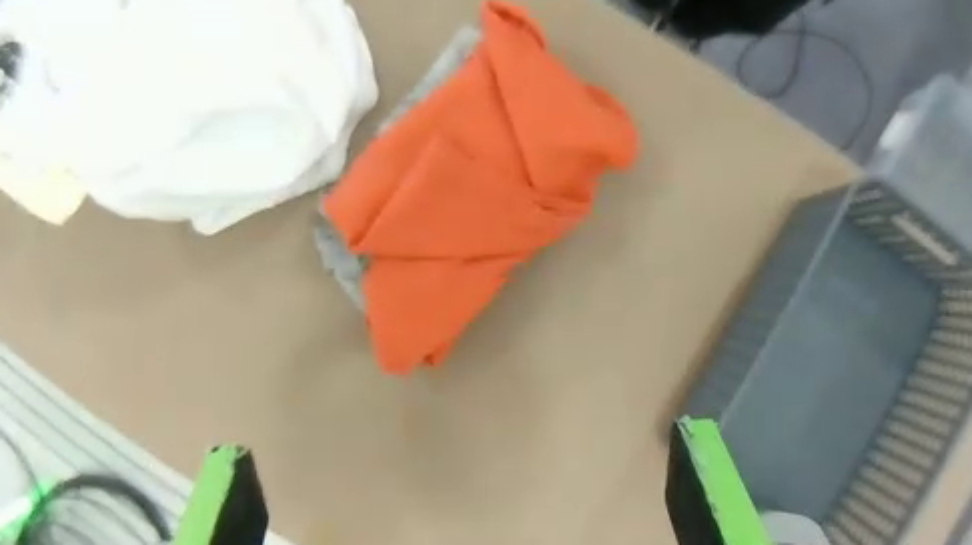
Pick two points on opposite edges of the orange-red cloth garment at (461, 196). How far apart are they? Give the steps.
Physical size: about 25.5 cm
Edge pixels: (367, 308), (569, 70)
Size in pixels = sqrt((569 - 367)^2 + (308 - 70)^2) = 312 px
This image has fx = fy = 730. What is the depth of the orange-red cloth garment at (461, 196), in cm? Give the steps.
Depth = focal length * physical size / size in pixels = 730 * 25.5 / 312 = 59.7 cm
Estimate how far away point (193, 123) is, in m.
0.501
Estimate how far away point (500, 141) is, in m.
0.575
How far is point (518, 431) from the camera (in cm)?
65.8
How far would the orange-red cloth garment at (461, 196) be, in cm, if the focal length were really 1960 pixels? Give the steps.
Depth = focal length * physical size / size in pixels = 1960 * 25.5 / 312 = 160.2 cm
